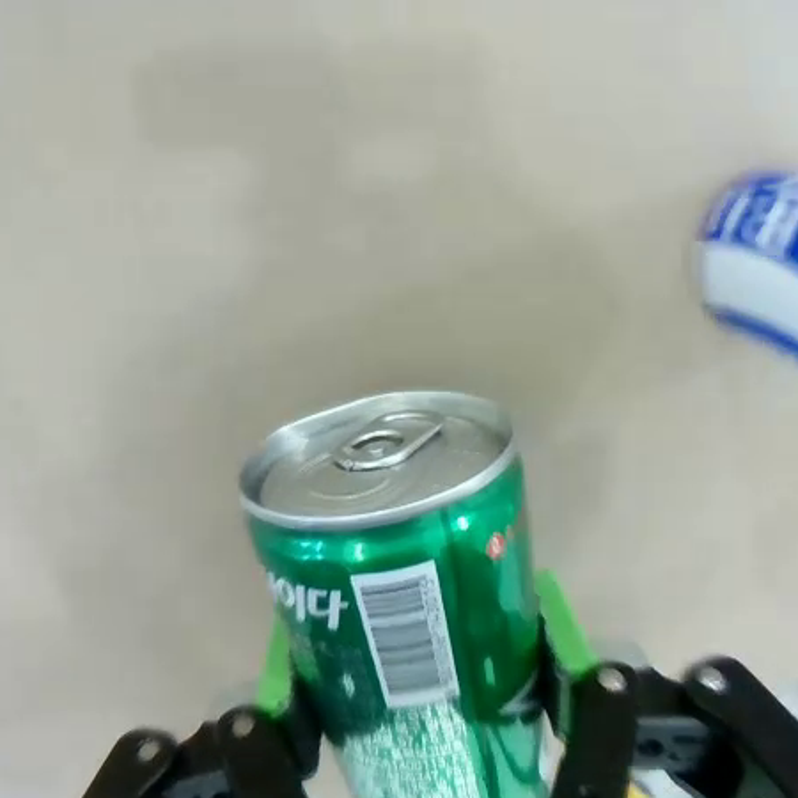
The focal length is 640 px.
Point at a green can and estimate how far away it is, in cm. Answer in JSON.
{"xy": [385, 500], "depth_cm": 9.8}
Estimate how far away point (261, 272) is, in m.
0.15
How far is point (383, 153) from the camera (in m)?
0.14
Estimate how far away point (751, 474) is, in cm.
19.9
